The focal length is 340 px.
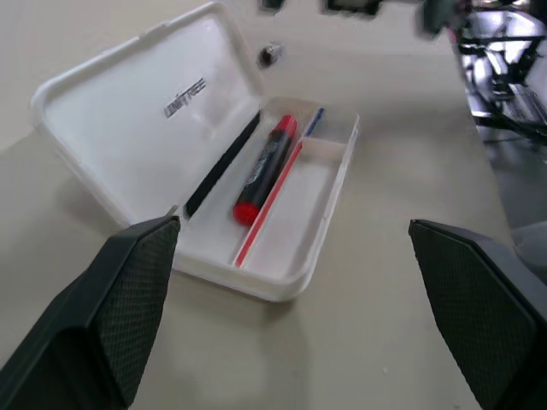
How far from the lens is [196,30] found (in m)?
0.24

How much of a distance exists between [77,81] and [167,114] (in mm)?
58

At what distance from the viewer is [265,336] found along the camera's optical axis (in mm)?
164

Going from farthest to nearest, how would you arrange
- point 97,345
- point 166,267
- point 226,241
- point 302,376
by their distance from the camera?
point 226,241 → point 302,376 → point 166,267 → point 97,345

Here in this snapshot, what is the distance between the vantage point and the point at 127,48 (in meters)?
0.19

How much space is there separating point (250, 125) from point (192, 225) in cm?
11.2

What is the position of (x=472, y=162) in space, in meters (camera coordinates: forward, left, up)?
(0.272, -0.161, 0.035)

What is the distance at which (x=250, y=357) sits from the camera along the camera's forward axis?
0.514 feet

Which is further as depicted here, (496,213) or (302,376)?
(496,213)

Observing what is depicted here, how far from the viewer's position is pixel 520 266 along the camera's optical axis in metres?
0.07

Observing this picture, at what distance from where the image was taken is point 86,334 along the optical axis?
0.182 ft

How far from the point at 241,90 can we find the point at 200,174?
3.71 inches

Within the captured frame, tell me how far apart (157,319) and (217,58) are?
228 mm

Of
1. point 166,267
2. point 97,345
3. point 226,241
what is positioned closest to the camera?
point 97,345

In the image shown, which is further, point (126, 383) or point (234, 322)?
point (234, 322)

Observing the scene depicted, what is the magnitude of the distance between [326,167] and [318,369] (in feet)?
0.49

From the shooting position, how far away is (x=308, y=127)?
0.29 m

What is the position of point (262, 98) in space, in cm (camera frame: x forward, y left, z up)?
(30.9, 1.0, 9.8)

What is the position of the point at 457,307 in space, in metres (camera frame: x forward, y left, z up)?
(0.077, -0.042, -0.023)

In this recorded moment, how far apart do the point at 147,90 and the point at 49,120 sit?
6.3 centimetres

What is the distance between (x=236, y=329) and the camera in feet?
0.54

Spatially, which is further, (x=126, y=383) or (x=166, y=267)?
(x=166, y=267)

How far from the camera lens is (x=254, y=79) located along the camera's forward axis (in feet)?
0.99
